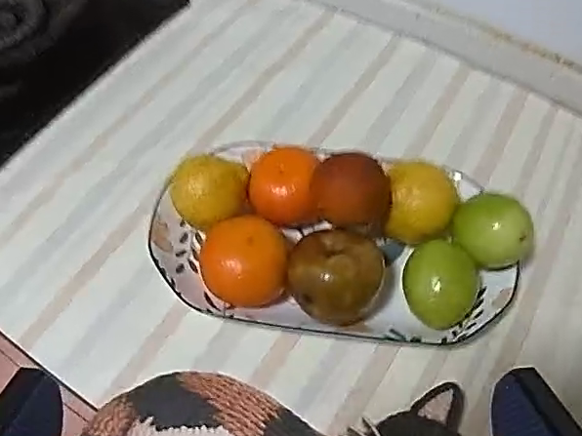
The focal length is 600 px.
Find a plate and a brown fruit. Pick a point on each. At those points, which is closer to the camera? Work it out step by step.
Plate: at (174, 241), depth: about 45.0 cm
Brown fruit: at (337, 267), depth: about 37.7 cm
Comparison: 37.7 < 45.0
Closer to the camera: brown fruit
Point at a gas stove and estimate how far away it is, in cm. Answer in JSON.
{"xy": [1, 34], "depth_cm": 60.5}
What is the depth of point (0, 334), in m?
0.422
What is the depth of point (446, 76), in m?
0.583
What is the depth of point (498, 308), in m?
0.402
